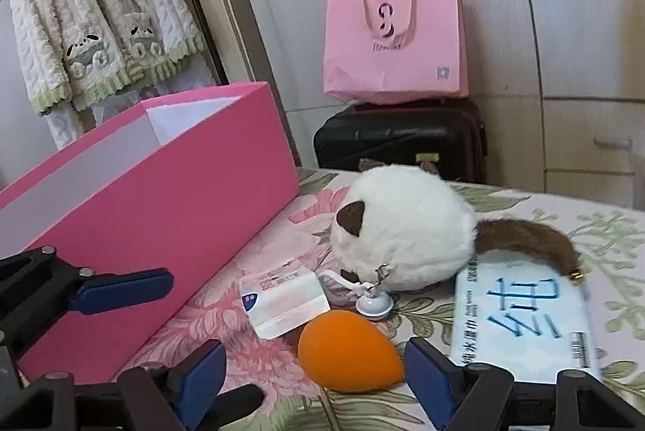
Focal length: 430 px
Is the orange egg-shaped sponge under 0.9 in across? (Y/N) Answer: N
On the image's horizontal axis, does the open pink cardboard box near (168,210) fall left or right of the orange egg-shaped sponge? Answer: Left
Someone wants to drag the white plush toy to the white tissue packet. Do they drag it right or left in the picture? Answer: Left
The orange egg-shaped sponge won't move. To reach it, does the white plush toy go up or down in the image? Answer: Down
